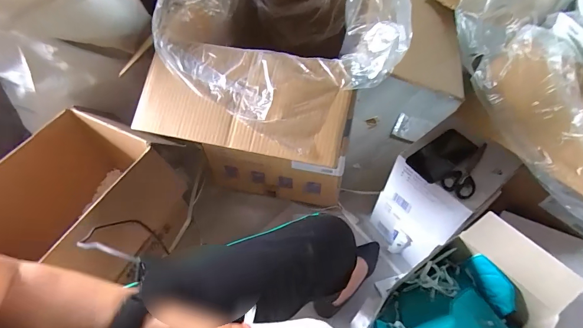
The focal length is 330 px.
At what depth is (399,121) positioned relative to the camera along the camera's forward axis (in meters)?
1.310

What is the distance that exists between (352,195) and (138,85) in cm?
72.0

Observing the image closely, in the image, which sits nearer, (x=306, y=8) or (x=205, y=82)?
(x=205, y=82)

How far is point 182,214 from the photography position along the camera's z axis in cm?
84.8

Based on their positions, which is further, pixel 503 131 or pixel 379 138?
pixel 379 138

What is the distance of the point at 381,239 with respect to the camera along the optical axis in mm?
1011

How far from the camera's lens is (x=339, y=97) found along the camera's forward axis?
0.577m

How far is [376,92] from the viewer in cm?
135.0

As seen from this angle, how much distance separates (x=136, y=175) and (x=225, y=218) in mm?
364

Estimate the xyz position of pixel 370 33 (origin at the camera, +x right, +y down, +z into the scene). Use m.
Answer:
(0.138, -0.227, 0.583)

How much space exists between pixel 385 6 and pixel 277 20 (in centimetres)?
38.2

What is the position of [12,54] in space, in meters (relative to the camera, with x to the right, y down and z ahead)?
(-0.634, -0.249, 0.758)

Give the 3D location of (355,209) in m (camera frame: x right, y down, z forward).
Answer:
(0.216, 0.152, 1.125)

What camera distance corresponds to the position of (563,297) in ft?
1.831

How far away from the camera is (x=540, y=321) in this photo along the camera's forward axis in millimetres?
571

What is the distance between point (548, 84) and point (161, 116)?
27.81 inches

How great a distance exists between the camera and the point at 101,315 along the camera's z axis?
0.929ft

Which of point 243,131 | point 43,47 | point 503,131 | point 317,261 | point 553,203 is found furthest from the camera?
point 553,203

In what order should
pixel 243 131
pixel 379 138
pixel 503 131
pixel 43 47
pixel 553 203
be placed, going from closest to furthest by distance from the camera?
pixel 243 131
pixel 503 131
pixel 43 47
pixel 553 203
pixel 379 138

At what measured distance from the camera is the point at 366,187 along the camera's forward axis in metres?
1.088

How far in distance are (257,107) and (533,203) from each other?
755 mm

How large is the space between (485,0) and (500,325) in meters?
0.673

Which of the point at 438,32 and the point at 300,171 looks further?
the point at 438,32
